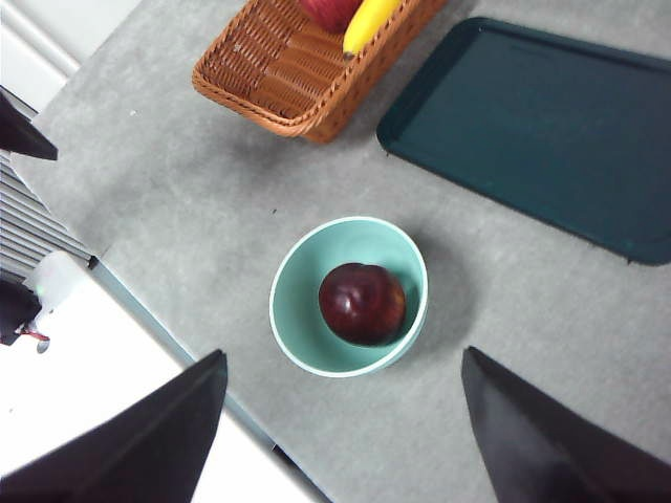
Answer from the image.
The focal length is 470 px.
Prompt: how far away is the spot at pixel x=418, y=233 from the camera in this shot
Measure in cm. Just the number.
Response: 39.1

Prompt: I need to know: is the spot at pixel x=263, y=148 over 33 cm from the camera? (Y/N)
Response: Y

Prompt: Could you check if the spot at pixel x=36, y=178 is closer to the camera than 40 cm? (Y/N)
Response: N

Prompt: Can you tell if the spot at pixel x=244, y=174 is more than 34 cm away from the camera? (Y/N)
Response: Y

Prompt: Estimate the camera's range to the spot at pixel x=645, y=20. Measure in cm. Just the number.
Response: 39.3

Prompt: The spot at pixel x=632, y=195 closer than 20 cm to the lens? (Y/N)
Response: N

